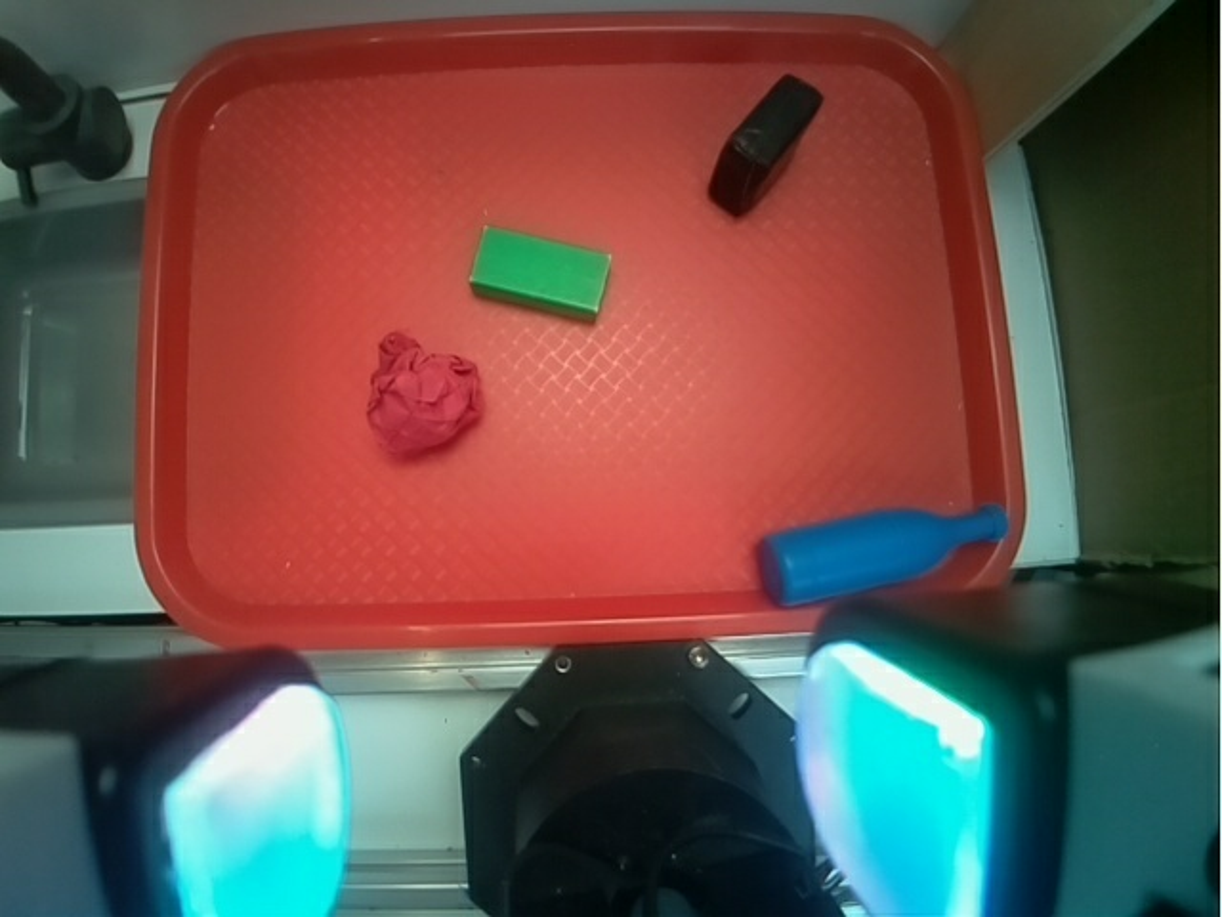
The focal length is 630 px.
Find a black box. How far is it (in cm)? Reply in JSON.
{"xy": [764, 144], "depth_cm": 27.1}
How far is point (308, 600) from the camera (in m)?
0.286
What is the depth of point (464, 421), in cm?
28.6
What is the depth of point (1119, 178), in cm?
25.9
